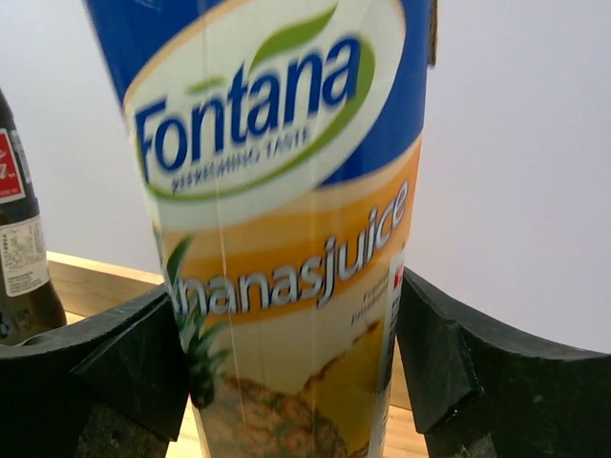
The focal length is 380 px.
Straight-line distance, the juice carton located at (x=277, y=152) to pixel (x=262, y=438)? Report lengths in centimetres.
Straight line: 7.6 cm.

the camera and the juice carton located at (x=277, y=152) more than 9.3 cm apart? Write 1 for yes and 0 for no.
0

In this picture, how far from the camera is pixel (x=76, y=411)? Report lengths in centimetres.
Somewhere near 6.7 cm.

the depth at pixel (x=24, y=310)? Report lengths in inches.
10.4 in.

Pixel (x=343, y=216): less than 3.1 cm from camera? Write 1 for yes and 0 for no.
0

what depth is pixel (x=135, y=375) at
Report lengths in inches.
3.5 in or so.

